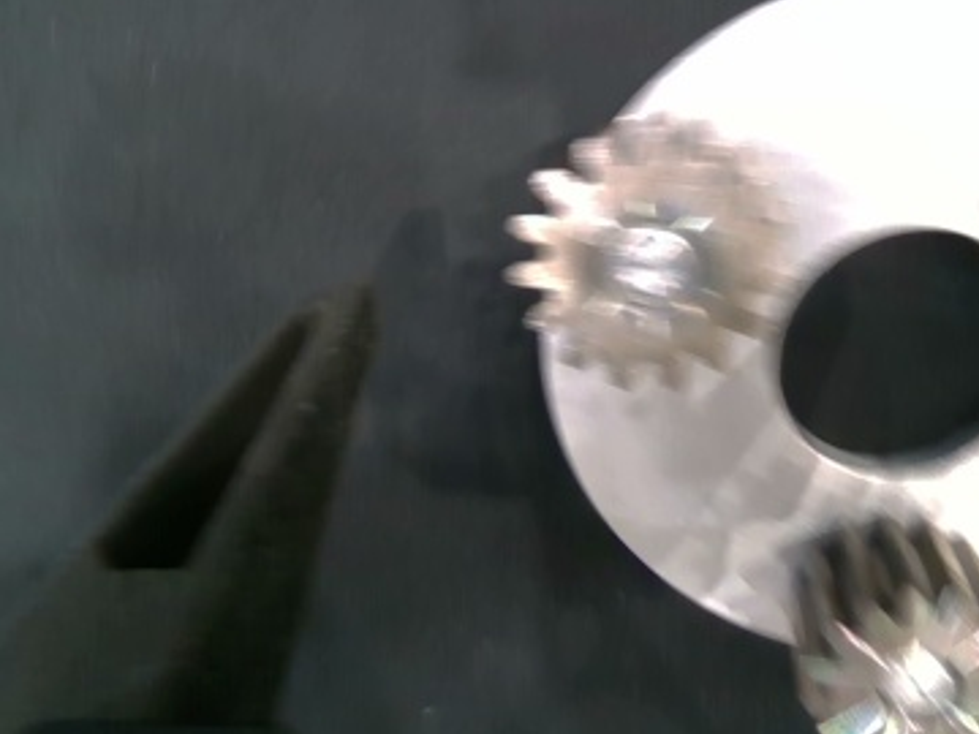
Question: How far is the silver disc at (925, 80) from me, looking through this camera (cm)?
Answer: 14.7 cm

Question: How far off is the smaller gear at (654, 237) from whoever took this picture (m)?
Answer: 0.147 m

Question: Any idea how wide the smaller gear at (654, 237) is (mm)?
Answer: 41 mm

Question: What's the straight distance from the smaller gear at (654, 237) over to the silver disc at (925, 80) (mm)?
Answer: 53 mm

